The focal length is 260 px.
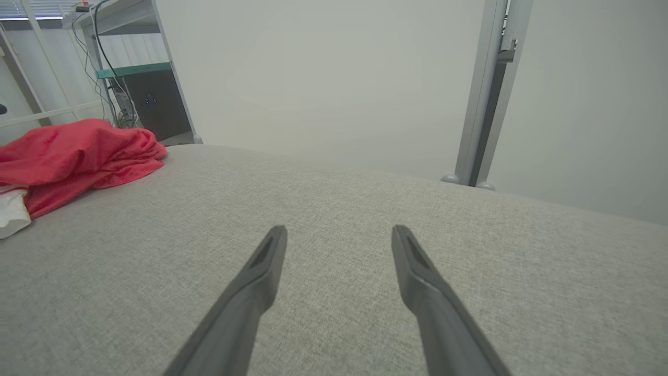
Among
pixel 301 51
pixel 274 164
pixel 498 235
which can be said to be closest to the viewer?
pixel 498 235

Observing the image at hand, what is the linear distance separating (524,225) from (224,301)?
22.8cm

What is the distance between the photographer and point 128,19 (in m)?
1.16

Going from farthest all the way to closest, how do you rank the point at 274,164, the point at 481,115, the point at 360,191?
the point at 481,115 → the point at 274,164 → the point at 360,191

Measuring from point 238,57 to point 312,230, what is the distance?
29.34 inches

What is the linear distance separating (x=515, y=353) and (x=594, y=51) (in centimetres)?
51.1

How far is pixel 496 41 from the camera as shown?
44.0 centimetres

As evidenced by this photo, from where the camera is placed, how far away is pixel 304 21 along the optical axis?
0.59 meters

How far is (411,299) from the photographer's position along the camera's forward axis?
0.08 metres

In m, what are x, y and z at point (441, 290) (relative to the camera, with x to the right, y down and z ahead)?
(0.030, 0.023, 0.072)

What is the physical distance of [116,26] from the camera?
1237 millimetres

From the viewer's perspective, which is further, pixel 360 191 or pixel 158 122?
pixel 158 122

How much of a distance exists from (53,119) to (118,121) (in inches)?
30.93

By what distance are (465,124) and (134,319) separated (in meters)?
0.59

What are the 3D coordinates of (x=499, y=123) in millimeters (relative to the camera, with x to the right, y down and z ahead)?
(321, -166, 490)

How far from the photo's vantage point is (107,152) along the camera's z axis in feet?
1.01

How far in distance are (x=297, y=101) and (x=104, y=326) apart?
672 mm

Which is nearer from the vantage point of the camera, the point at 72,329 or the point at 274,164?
the point at 72,329

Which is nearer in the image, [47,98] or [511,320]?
[511,320]

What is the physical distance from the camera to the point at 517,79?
44.1 cm

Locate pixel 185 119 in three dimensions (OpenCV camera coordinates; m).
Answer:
(-1.133, -0.686, 1.945)

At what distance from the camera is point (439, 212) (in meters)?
0.23

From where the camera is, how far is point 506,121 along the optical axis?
481 millimetres
